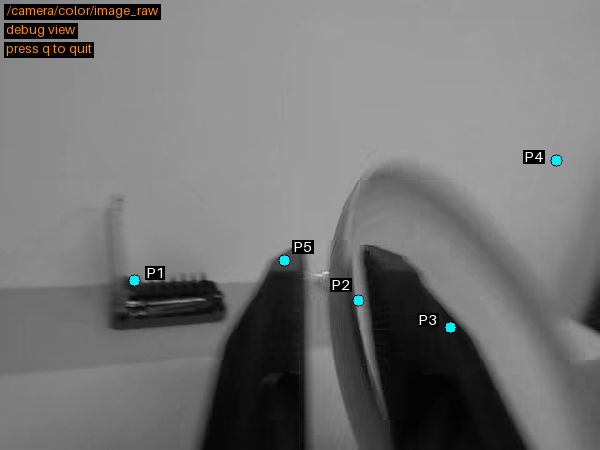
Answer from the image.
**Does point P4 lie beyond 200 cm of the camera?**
No

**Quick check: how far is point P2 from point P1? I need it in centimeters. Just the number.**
57.2

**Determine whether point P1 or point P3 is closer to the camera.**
point P3

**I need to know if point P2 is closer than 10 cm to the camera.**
Yes

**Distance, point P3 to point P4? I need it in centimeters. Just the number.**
98.3

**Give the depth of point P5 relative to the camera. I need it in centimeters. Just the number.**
8.7

